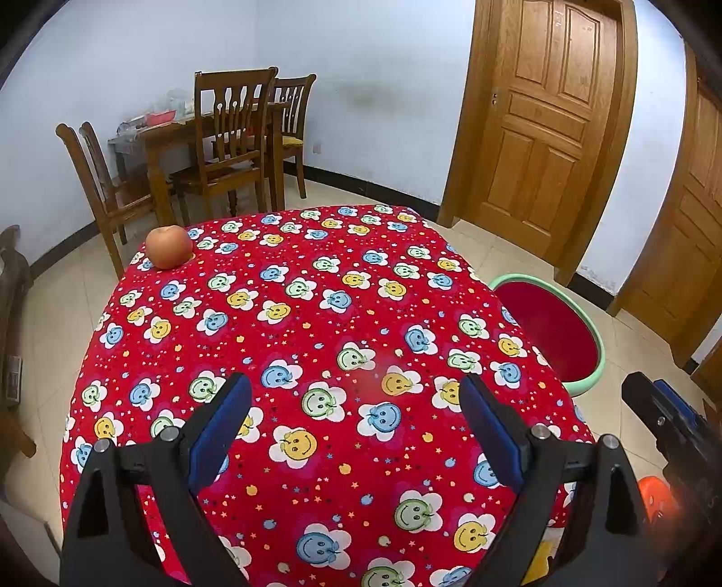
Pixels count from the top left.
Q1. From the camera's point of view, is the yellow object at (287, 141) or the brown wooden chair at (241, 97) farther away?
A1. The yellow object.

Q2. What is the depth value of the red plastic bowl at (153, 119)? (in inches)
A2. Approximately 36.6 inches.

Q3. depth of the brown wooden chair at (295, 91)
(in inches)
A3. Approximately 57.6 inches.

